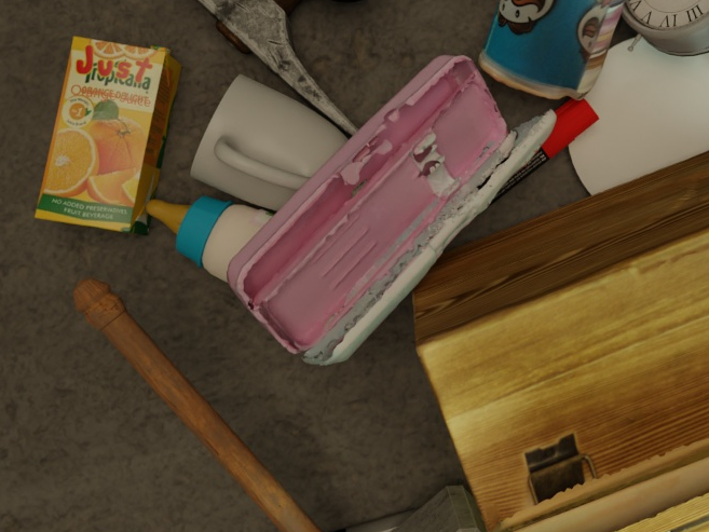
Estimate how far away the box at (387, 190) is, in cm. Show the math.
Opposite edges: (491, 92), (267, 330)
True size: about 18.8 cm
Size in the image = sqrt((491 - 267)^2 + (330 - 92)^2) = 327 px
Focal length: about 990 px
Distance = focal length * true size / size in the image = 990 * 18.8 / 327 = 56.9 cm
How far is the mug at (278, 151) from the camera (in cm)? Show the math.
Opposite edges: (226, 90), (343, 146)
True size: about 7.9 cm
Size in the image = sqrt((343 - 226)^2 + (146 - 90)^2) = 130 px
Distance = focal length * true size / size in the image = 990 * 7.9 / 130 = 60.2 cm
